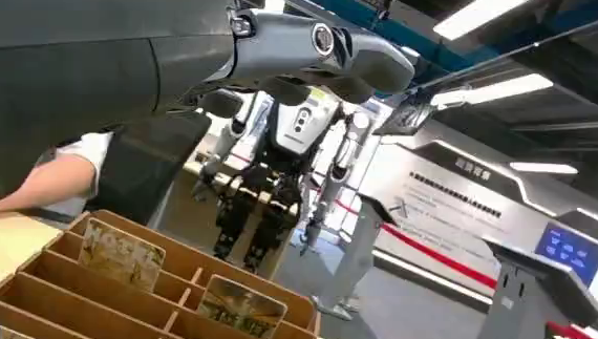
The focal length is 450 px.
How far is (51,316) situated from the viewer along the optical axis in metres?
0.246

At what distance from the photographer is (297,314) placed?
1.057 ft

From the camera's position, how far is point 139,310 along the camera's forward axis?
26.8 cm

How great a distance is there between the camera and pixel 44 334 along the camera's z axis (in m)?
0.223

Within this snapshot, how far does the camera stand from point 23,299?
0.801ft

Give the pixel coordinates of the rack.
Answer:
(163, 259)
